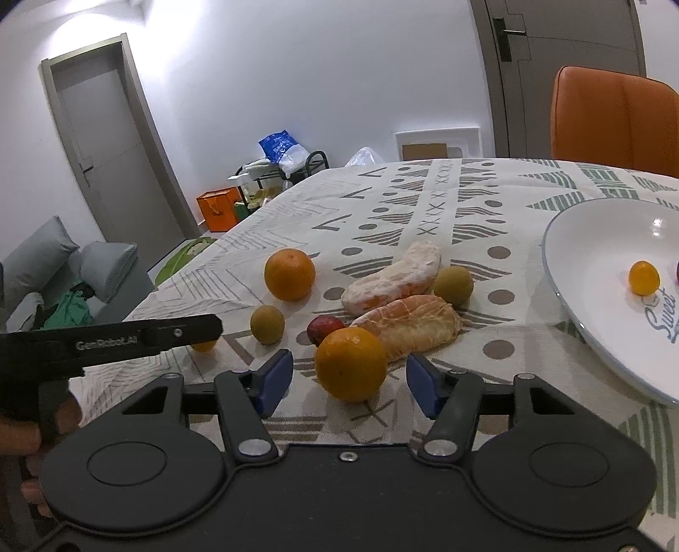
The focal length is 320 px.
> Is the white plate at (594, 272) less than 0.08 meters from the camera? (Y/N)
N
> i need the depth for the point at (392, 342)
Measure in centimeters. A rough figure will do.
Close to 18 centimeters.
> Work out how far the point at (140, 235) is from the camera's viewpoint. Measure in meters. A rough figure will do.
Somewhere near 2.18 meters.
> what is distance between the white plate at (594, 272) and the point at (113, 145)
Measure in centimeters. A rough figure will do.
Around 280 centimeters, point to point.
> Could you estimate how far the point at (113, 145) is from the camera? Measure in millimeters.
The point at (113, 145) sits about 1806 millimeters away.
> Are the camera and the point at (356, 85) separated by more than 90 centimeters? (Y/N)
Y
